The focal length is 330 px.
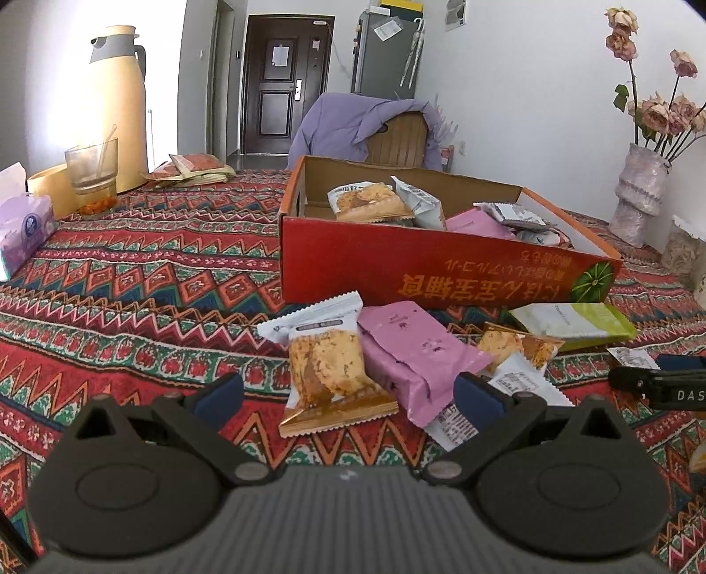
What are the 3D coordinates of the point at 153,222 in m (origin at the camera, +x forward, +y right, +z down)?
(0.355, -0.246, -0.090)

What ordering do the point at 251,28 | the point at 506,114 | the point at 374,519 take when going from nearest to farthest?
the point at 374,519
the point at 506,114
the point at 251,28

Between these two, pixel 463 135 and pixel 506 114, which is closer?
pixel 506 114

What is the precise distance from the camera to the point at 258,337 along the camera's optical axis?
0.701 feet

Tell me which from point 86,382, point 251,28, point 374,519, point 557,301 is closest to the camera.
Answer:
point 374,519

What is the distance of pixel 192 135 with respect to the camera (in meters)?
2.508

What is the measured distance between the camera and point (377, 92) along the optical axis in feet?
8.500

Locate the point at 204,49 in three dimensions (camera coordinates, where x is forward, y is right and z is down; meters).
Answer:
(2.246, -1.364, -2.302)

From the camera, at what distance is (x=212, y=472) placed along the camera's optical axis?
0.055m

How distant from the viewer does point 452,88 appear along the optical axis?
184.3 centimetres

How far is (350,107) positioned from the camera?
105.2 cm

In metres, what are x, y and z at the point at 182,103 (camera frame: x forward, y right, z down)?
(2.122, -1.369, -1.563)

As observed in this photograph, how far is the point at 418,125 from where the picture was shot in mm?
1072

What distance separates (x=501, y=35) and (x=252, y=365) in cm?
188.3

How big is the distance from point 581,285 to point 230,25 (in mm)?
4298

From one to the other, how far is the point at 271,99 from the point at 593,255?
15.469ft

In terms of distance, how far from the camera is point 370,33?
223.7 cm

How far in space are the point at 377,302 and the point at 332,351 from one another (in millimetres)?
93

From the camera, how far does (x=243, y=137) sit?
13.546 feet

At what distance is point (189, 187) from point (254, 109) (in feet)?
14.241

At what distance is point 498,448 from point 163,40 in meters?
2.965

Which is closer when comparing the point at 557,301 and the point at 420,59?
the point at 557,301

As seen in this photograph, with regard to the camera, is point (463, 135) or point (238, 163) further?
point (238, 163)
